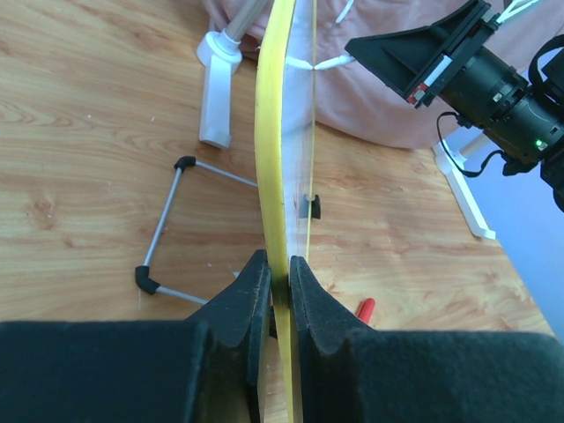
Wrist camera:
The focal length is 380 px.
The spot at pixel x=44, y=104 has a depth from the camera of 0.34m.
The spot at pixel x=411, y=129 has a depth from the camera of 0.60m.
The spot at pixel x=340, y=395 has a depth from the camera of 0.04m.
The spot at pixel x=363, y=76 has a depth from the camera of 0.52m.
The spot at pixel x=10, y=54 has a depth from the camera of 0.35m.
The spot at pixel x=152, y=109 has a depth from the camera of 0.41m.
